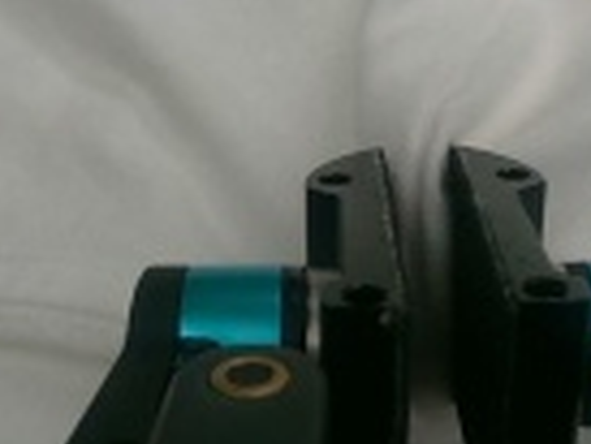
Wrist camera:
Could you tell me how far apart the spot at pixel (304, 15) and the spot at pixel (153, 140) really are in mm?

Roughly 30 mm

What depth would a depth sensor at the camera report for the spot at pixel (342, 183) in mm?

Roughly 106 mm

What's the camera's distance to the spot at pixel (153, 140) in mm?

Roughly 144 mm

The spot at pixel (463, 222) vs the spot at pixel (304, 15), which is nearer the lens?

The spot at pixel (463, 222)

If I'm looking through this camera, how far away is the spot at pixel (183, 351) in mm?

Roughly 89 mm

Please tell me the depth of the spot at pixel (282, 105) as seen from the camera. (Unit: mm)

Roughly 140 mm

